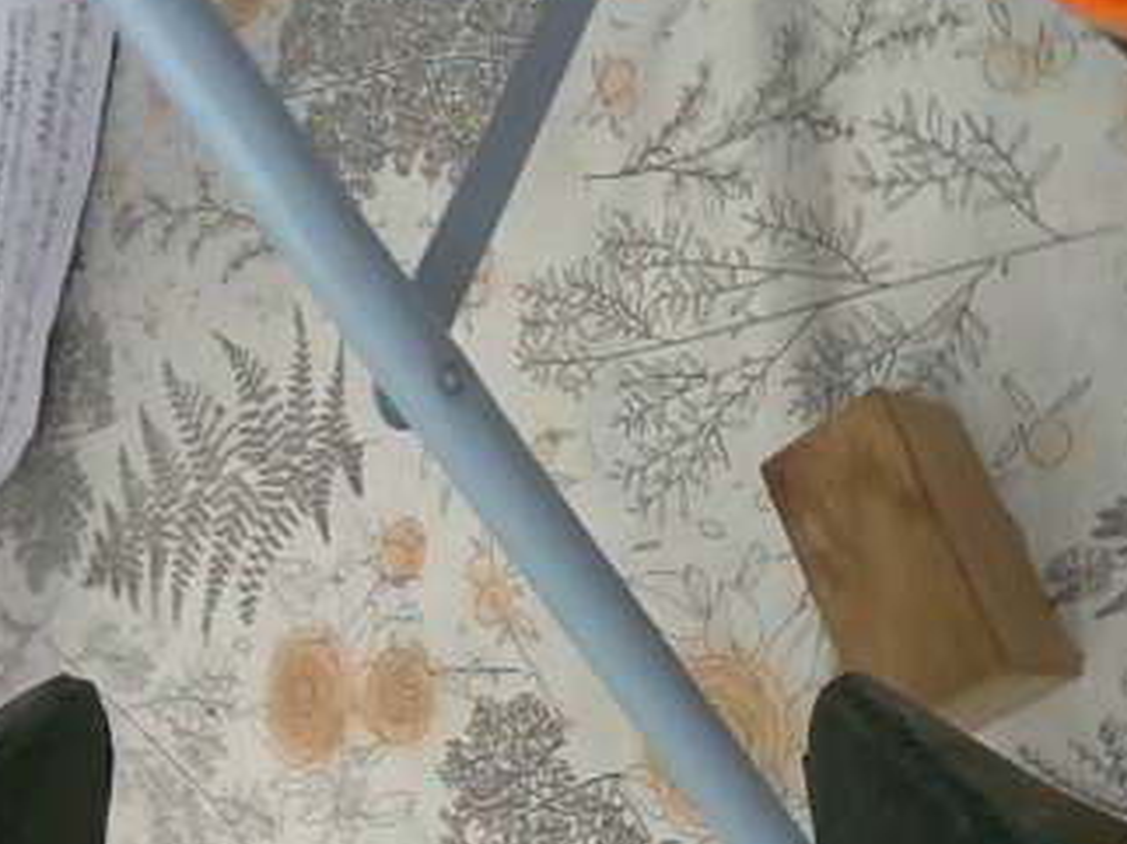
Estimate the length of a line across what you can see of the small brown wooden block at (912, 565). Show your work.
Real size ~ 3.9 cm
Opposite edges: (820, 611), (1009, 519)
Apparent size = sqrt((1009 - 820)**2 + (611 - 519)**2) = 210 px
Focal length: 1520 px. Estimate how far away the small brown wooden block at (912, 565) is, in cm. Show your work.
Depth = focal length * real size / apparent size = 1520 * 3.9 / 210 = 28.2 cm
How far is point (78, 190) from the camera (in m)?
0.568
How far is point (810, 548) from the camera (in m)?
0.288
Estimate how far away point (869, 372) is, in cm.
31.7
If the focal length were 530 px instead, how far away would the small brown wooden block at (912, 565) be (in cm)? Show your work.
Depth = focal length * real size / apparent size = 530 * 3.9 / 210 = 9.8 cm
